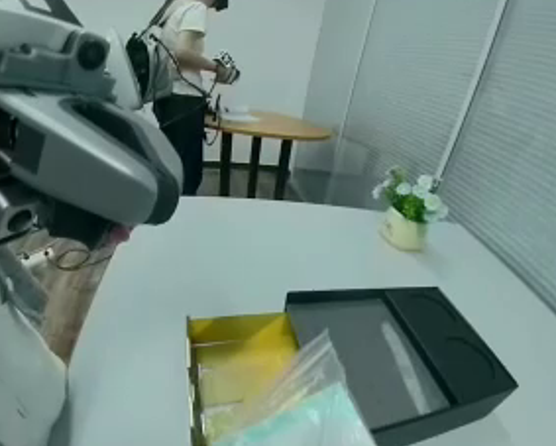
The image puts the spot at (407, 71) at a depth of 56.0 inches.
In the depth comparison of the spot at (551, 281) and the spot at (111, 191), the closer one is the spot at (111, 191).
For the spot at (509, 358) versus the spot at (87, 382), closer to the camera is the spot at (87, 382).
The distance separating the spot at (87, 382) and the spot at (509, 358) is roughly 26.3 inches.
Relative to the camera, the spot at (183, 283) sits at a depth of 19.0 inches.
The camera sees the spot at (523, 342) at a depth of 17.4 inches.
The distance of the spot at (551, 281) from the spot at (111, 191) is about 38.0 inches.
